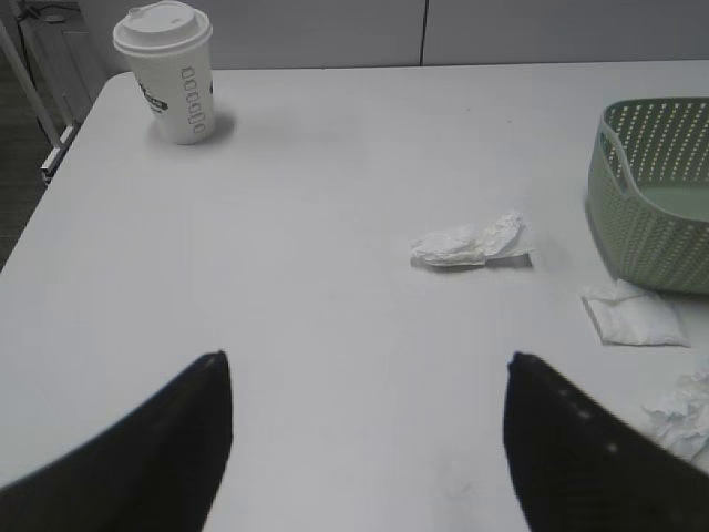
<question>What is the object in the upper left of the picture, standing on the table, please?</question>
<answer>It is a white paper cup with a lid.</answer>
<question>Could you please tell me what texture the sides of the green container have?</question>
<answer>A grid of small holes</answer>
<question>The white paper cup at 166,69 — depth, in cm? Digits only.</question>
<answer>50.4</answer>
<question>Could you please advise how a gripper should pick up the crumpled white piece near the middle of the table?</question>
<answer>Lower the open fingers around its raised folds and pinch it gently, as it looks light and thin.</answer>
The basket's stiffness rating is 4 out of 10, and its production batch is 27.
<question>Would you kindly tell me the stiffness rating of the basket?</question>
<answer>4 out of 10</answer>
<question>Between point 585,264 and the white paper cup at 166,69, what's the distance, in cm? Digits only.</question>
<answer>41.3</answer>
